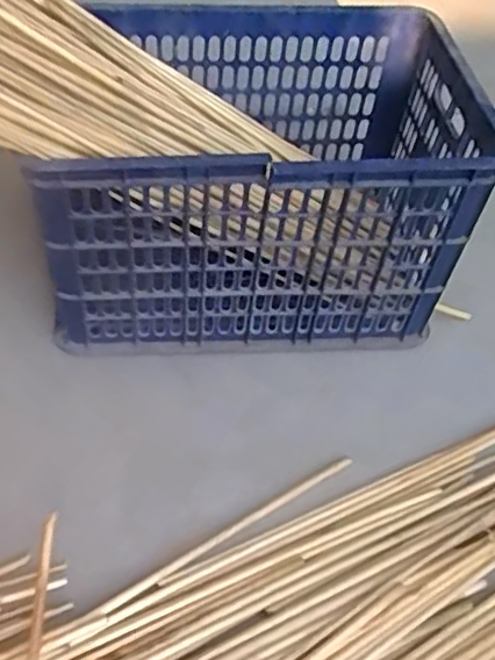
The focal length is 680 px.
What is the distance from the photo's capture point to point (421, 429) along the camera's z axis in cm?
82.0

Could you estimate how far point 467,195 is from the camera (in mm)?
717

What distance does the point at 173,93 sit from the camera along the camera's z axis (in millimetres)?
859

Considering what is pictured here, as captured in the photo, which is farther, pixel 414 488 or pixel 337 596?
pixel 414 488

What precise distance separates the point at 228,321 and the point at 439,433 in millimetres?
288

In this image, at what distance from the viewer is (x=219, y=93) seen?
36.99 inches

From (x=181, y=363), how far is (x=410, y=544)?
34.6 cm

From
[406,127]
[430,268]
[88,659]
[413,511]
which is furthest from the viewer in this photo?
[406,127]

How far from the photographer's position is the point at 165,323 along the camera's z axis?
829mm

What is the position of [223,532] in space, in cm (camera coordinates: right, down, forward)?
(-2.5, 21.0, 68.7)

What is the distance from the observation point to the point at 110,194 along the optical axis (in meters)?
0.671

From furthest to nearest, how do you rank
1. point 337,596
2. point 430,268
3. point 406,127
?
point 406,127 > point 430,268 > point 337,596

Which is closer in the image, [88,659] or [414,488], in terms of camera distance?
[88,659]

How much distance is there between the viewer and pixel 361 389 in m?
0.849

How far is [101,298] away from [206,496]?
26.4 centimetres

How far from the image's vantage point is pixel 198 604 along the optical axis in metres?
0.625

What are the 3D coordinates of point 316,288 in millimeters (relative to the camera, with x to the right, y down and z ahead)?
(81, -48, 812)

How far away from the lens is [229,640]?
60.1 cm

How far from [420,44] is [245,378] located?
1.533 feet

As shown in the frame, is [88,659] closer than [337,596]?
Yes

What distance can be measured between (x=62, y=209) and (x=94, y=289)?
0.362ft

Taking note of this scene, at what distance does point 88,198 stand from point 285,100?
1.306ft

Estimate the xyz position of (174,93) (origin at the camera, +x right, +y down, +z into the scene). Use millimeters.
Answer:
(-92, -294, 859)
